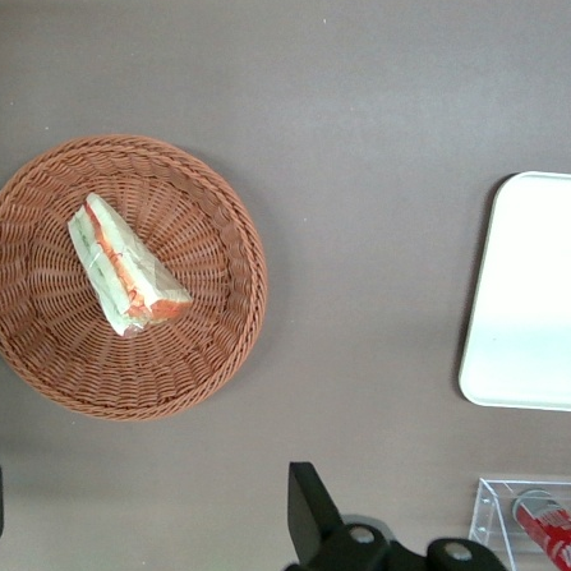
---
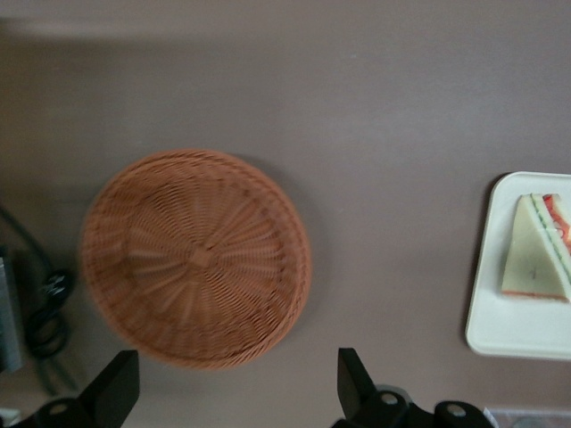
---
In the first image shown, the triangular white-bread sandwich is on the left.
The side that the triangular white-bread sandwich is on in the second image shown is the right.
